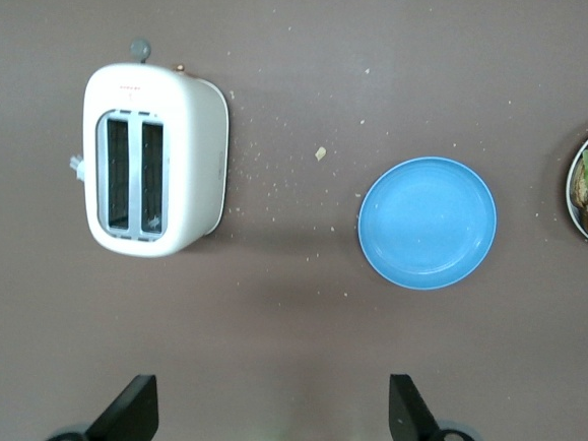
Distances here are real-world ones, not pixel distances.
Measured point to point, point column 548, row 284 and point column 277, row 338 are 438 millimeters apart.
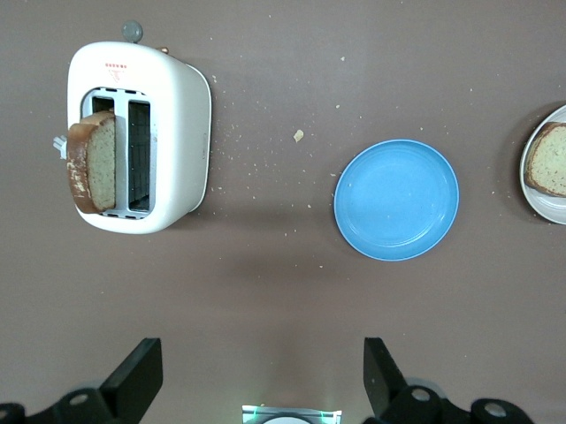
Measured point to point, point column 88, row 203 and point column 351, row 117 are 384 millimeters apart.
